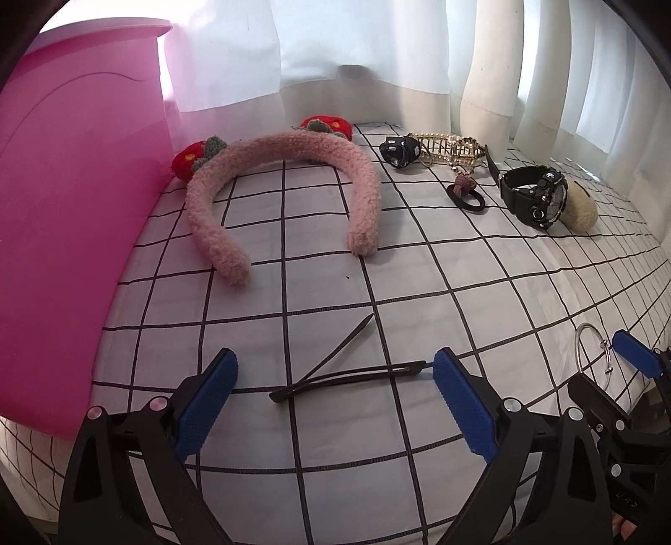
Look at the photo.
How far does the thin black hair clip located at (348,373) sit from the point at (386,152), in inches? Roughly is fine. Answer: 7
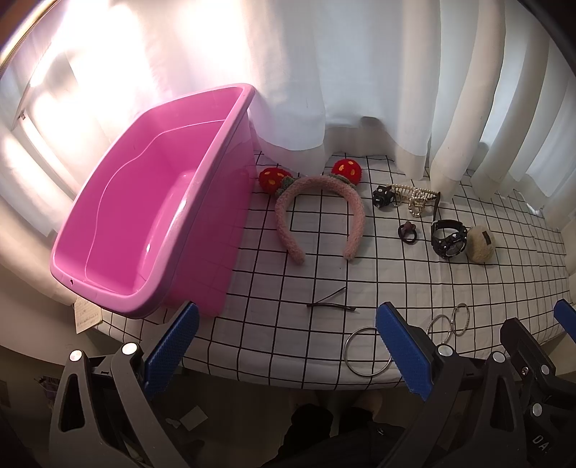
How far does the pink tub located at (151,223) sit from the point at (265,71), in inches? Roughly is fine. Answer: 14
